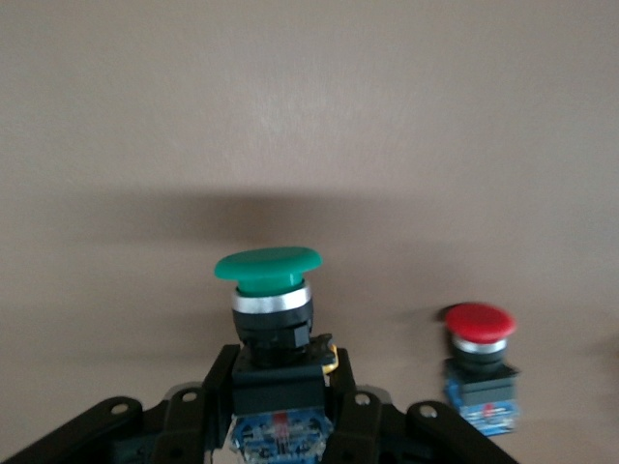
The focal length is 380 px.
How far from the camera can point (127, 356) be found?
23.6 centimetres

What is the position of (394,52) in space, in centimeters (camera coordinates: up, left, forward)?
(10.4, -4.7, 21.4)

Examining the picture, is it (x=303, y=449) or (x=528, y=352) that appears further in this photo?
(x=528, y=352)

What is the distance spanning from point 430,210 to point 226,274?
14.6cm

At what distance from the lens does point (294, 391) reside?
12.7cm

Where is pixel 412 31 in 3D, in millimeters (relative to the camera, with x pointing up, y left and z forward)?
(116, -58, 213)

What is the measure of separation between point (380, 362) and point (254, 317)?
0.478ft

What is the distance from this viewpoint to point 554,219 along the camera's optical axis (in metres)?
0.239

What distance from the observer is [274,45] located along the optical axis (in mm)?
209

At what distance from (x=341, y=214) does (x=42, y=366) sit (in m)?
0.211

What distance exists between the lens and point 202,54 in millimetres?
208

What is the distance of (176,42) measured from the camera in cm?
20.6

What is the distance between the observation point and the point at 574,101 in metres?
0.226

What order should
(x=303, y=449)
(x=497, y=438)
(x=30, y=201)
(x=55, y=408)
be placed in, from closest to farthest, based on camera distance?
(x=303, y=449) < (x=30, y=201) < (x=55, y=408) < (x=497, y=438)

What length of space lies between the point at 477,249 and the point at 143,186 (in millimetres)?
209

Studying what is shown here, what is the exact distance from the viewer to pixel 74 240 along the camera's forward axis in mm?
221

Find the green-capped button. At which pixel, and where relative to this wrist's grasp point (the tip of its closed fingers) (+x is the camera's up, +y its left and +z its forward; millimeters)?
(268, 266), offset (48, 5, -31)

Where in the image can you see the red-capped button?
(479, 338)

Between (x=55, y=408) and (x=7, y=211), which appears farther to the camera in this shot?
(x=55, y=408)
